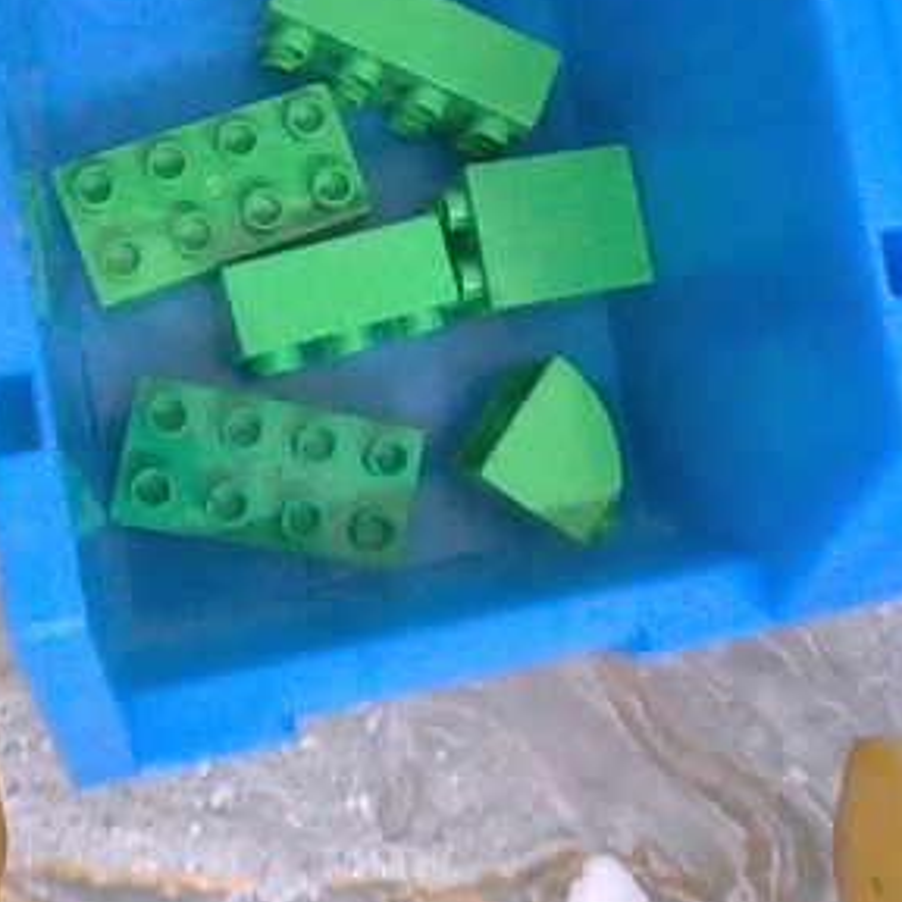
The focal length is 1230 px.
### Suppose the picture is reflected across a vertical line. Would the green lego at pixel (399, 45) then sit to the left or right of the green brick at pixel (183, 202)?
left

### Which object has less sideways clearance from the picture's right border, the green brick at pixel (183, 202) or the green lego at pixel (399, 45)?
the green lego

